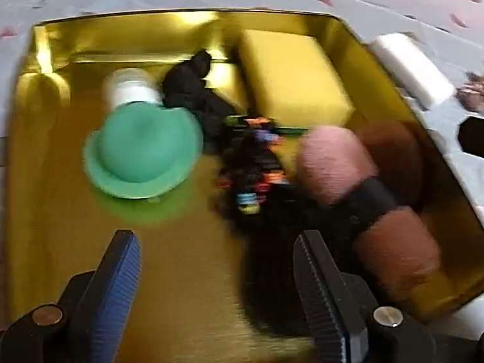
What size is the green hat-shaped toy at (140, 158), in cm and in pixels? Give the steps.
True size ≈ 6.2 cm
Endpoints: (133, 199), (151, 103)
Size in the image = √((151 − 133)² + (199 − 103)²) = 98 px
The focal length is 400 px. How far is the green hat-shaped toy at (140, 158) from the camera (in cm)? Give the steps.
Distance from the camera = focal length × true size ÷ size in the image = 400 × 6.2 ÷ 98 = 25.3 cm
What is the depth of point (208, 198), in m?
0.261
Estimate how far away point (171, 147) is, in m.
0.242
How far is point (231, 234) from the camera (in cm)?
24.6
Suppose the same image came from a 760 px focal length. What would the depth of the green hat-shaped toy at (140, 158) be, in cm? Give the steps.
Distance from the camera = focal length × true size ÷ size in the image = 760 × 6.2 ÷ 98 = 48.1 cm
